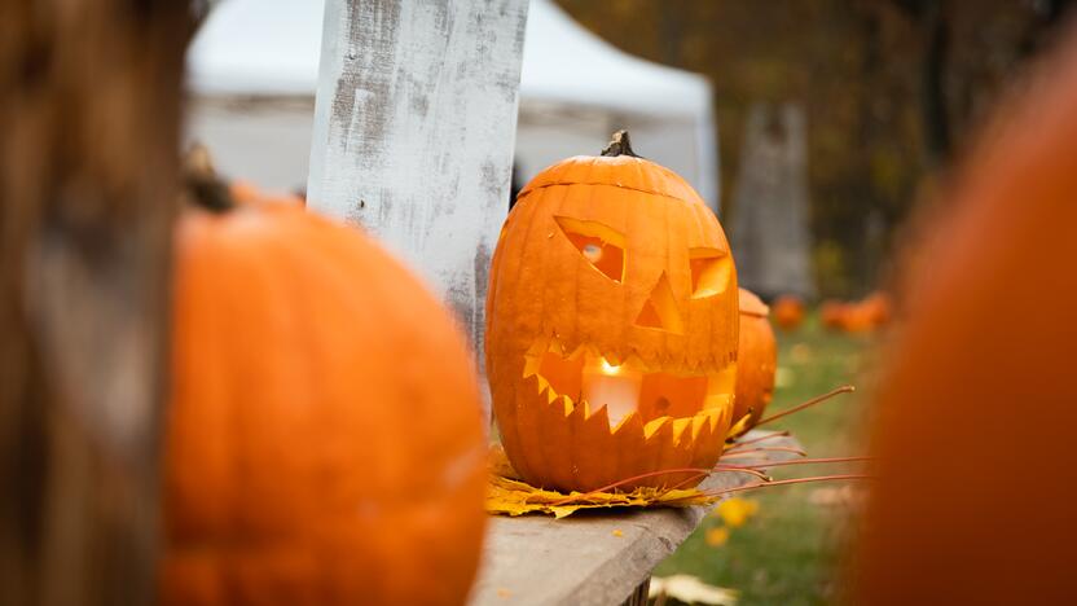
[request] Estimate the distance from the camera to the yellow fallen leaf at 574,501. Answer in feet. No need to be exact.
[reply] 5
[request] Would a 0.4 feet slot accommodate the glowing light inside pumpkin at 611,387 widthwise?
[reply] yes
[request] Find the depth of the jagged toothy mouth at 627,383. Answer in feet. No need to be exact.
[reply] 5
